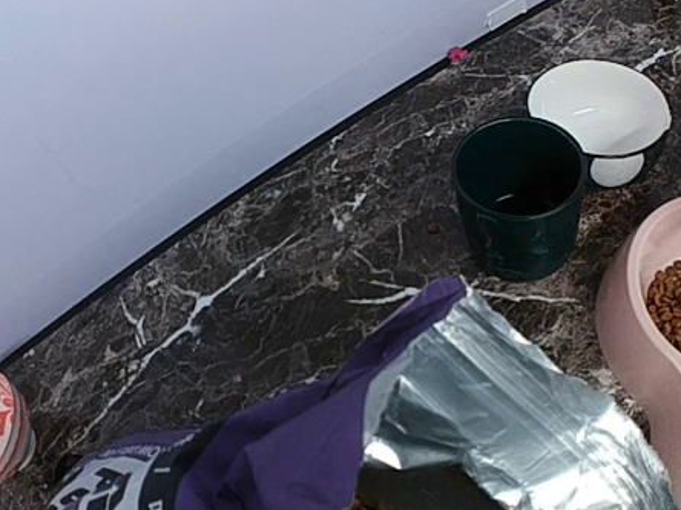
- depth of the surface at (434,308)
Round it.
- Its depth is about 14 centimetres.
- From the camera's point of view, which is nearer: the surface at (82,238) or the surface at (2,204)?
- The surface at (2,204), I think.
- Distance from camera to the surface at (186,241) minus distance to the surface at (529,161): what is it? Round it.
- Estimated 13 centimetres.
- I need to know: is the surface at (103,65) over 20 centimetres from the camera? (yes/no)
- Yes
- Between the surface at (186,241) and the surface at (82,238), what's the distance? Round it.
- Around 11 centimetres.
